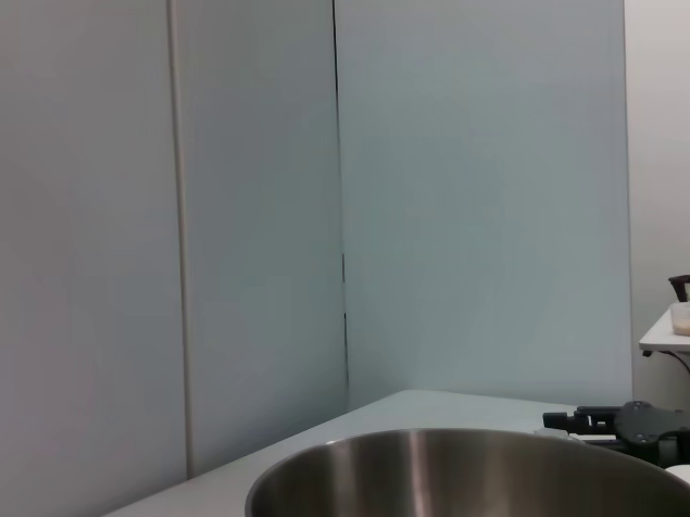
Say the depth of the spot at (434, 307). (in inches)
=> Approximately 36.2 inches.
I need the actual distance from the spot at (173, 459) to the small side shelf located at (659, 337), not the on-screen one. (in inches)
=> The distance is about 54.2 inches.
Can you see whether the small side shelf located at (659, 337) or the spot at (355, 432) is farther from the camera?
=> The small side shelf located at (659, 337).
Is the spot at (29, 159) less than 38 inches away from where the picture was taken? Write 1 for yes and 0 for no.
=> 1
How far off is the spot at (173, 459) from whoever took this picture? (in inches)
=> About 24.3 inches.
